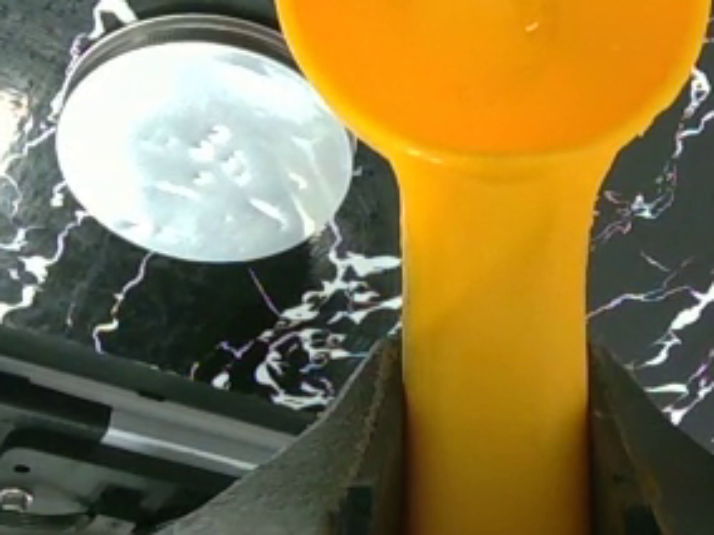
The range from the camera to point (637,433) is 4 inches.
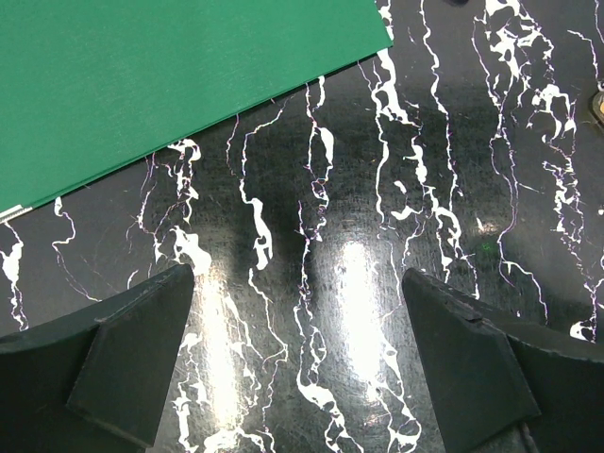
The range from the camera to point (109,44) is 10 inches.
